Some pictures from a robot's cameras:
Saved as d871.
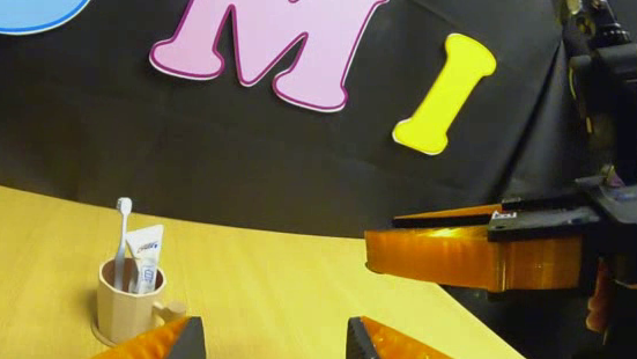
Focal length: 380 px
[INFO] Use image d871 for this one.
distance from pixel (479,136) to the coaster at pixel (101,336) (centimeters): 89.3
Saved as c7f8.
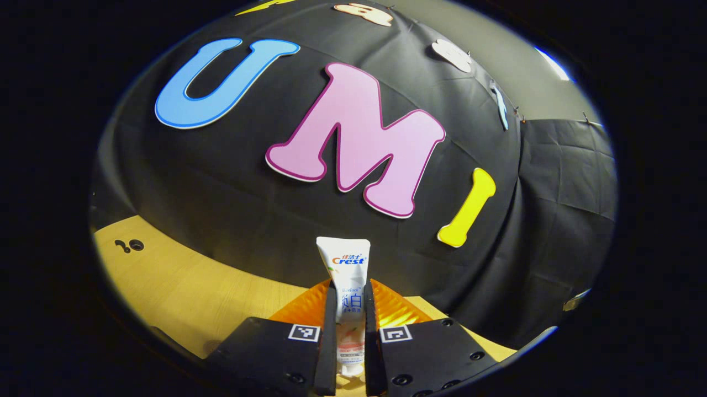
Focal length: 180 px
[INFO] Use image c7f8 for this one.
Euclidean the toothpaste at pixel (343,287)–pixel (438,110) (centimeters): 49.7
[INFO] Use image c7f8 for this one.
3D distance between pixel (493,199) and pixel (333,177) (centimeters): 62.7
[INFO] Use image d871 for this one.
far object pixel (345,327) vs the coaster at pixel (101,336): pixel (345,327)
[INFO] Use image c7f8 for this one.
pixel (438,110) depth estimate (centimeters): 37.6
